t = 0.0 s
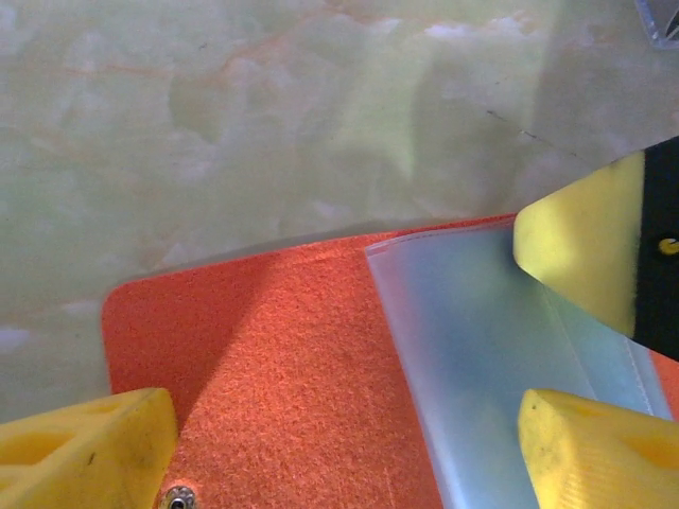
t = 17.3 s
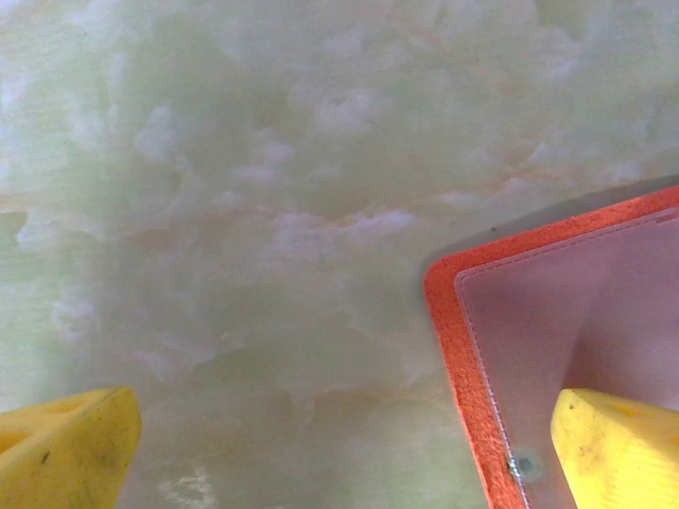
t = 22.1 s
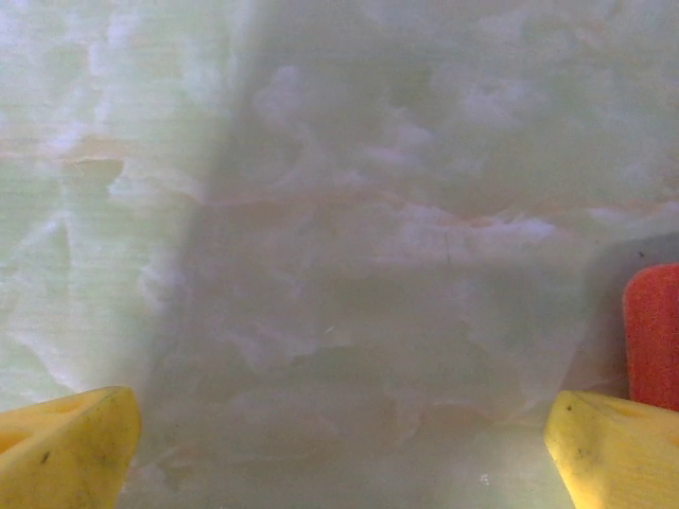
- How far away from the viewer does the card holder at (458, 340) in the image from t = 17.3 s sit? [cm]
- 10.2 centimetres
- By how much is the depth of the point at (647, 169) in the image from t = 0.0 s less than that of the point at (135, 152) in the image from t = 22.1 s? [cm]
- 2.4 centimetres
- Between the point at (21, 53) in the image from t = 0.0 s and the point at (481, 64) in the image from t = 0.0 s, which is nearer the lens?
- The point at (21, 53) in the image from t = 0.0 s
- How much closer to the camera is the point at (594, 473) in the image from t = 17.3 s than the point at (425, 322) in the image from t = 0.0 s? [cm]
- 2.9 centimetres
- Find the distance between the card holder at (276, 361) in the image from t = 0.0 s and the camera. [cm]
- 10.2 centimetres
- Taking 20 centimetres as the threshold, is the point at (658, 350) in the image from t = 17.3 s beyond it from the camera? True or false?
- False
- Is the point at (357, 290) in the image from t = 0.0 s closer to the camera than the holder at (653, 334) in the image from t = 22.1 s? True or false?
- False
